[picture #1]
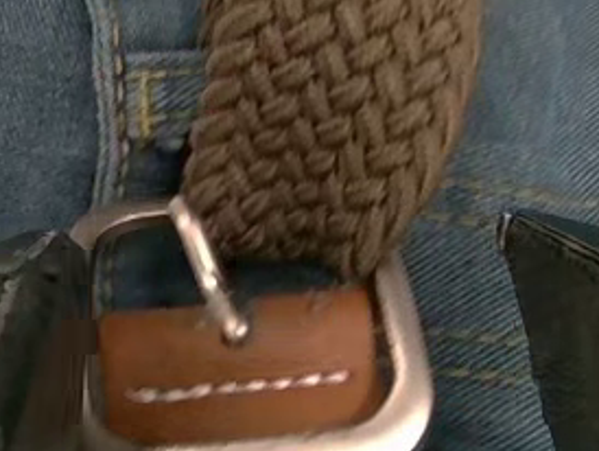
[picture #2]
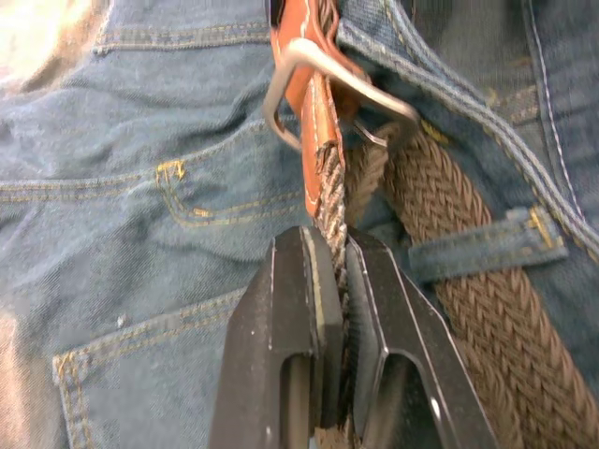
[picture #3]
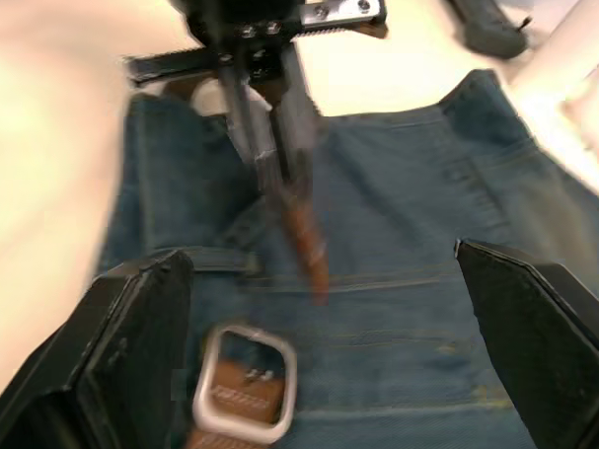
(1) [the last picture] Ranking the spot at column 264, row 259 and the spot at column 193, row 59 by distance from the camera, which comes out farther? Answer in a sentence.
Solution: It's the spot at column 264, row 259.
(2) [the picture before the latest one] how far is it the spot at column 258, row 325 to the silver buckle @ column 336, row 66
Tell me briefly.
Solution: Estimated: 6.1 centimetres.
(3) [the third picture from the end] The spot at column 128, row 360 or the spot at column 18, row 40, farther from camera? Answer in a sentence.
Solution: That's the spot at column 18, row 40.
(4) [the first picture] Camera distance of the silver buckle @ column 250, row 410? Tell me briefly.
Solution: Approximately 9.4 centimetres.
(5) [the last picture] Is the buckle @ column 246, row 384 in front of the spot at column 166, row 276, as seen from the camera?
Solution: no
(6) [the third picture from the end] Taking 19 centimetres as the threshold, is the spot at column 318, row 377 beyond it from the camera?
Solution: no
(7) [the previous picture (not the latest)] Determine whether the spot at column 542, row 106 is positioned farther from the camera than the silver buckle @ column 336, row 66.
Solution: yes
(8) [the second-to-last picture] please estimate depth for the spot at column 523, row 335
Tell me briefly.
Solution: Estimated at 9.2 centimetres.
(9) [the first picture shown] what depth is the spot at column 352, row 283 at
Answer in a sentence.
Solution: It's about 9.9 centimetres away.
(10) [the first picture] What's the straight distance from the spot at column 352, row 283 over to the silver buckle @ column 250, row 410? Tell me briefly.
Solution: Straight line: 1.8 centimetres.
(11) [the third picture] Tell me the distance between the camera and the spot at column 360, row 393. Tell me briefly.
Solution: Somewhere near 18.3 centimetres.
